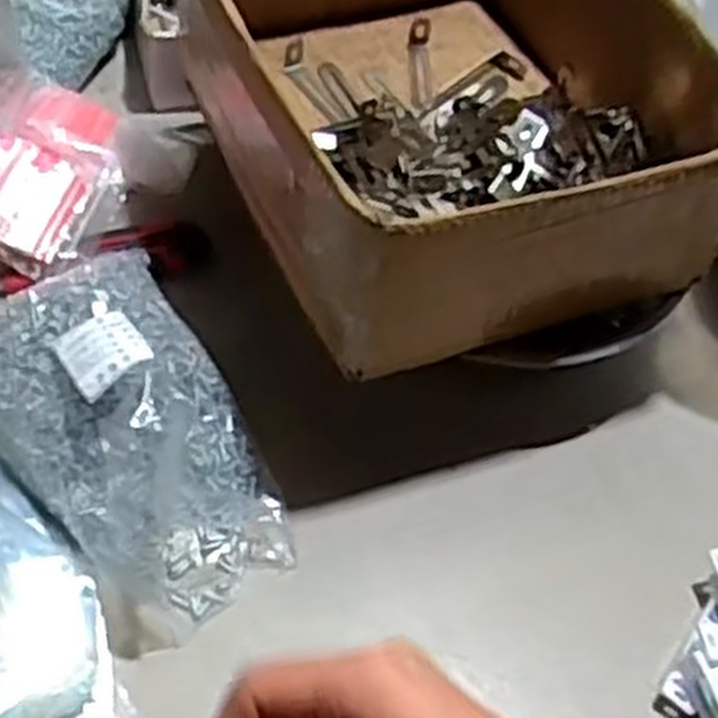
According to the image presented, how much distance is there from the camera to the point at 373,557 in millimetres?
628

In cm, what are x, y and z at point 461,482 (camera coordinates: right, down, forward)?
(6.3, 7.6, 67.7)

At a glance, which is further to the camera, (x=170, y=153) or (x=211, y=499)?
(x=170, y=153)

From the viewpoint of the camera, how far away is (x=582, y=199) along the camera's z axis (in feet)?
1.81

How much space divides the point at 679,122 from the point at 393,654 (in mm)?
400

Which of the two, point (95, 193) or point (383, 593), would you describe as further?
point (95, 193)

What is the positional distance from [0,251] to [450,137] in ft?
0.95

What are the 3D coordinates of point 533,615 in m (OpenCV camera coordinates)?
(0.097, 0.143, 0.617)

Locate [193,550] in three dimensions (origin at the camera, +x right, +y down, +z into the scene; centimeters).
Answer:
(-9.2, 10.7, 60.8)

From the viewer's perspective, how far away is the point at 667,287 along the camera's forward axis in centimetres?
67.8

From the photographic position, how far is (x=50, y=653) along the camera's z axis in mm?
537

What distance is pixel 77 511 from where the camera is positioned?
59.1 cm

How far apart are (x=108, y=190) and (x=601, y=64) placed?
1.086 feet

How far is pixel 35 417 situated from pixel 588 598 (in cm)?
32.5

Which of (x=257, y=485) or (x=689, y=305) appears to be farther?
(x=689, y=305)

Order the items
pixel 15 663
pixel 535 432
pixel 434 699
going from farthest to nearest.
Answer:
pixel 535 432
pixel 15 663
pixel 434 699

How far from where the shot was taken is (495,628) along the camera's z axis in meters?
0.61

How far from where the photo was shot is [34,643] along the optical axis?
53.6 centimetres

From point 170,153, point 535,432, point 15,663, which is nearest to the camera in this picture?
point 15,663

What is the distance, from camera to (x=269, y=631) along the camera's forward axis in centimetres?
59.0

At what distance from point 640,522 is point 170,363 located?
0.29 metres

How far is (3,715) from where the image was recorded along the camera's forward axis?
0.52m

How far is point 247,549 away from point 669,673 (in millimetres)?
237
